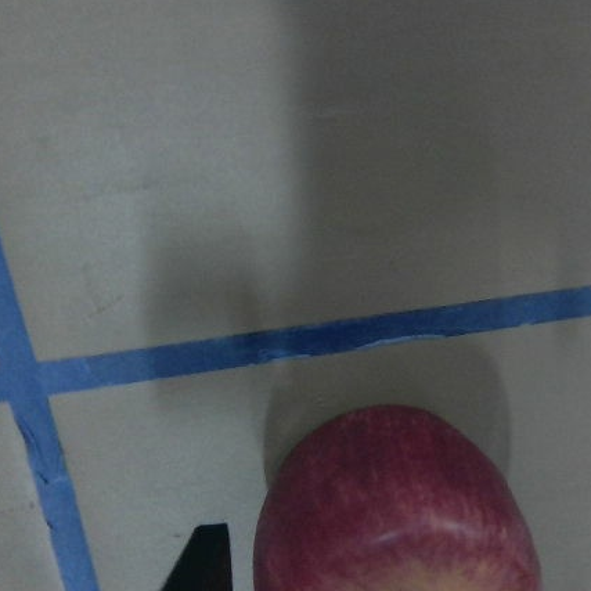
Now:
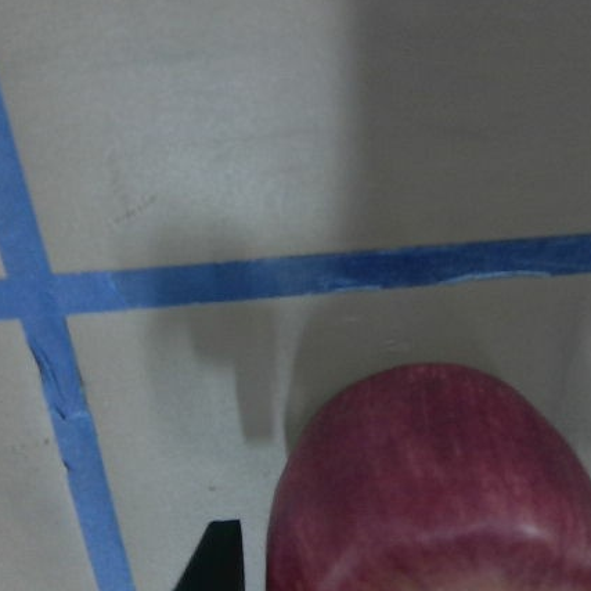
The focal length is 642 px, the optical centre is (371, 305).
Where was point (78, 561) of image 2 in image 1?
out of view
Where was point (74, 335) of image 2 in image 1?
[55, 412]
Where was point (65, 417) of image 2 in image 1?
[48, 482]
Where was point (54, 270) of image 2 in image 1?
[38, 359]
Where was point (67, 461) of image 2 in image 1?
[50, 521]
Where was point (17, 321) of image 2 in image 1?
[6, 404]
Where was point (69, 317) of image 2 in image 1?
[51, 397]
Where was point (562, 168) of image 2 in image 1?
[445, 254]
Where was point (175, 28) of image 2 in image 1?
[134, 167]
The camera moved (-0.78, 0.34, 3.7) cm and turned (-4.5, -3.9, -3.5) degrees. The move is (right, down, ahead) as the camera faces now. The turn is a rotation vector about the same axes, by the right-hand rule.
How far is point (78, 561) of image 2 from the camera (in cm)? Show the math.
Match in image 1: out of view, so can't triangulate
Depth by eye ≈ 17.6 cm
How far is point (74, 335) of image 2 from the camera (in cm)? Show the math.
Match in image 1: (55, 412)
Lens distortion: small
Corrected for the turn = (55, 412) rotated by (4.5, 3.9, 3.5) degrees = (106, 341)
Shift in x = 106 − 74 = 32 px
Pixels from centre = 106 − 371 = -265 px
Depth = (focal length × move right − pixels from centre × move ahead) ÷ shift = (642 × (-0.78) − (-265) × 3.7) ÷ 32 = (-500.76 − (-980.5)) ÷ 32 = 479.74 ÷ 32 = 15.0 cm
